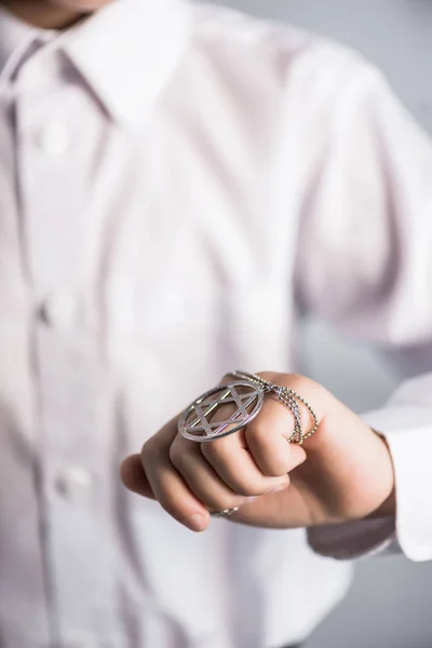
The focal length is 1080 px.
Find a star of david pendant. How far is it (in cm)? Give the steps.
Location: (213, 403)
Opposite edges: (179, 432), (264, 390)
Span in pixels = sqrt((264 - 179)^2 + (432 - 390)^2) = 95 px
True span ≈ 3.5 cm
Distance from the camera = focal length * true span / span in pixels = 1080 * 3.5 / 95 = 39.8 cm
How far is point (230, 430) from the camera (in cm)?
38.7
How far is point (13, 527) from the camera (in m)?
0.57
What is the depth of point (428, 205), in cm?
49.6
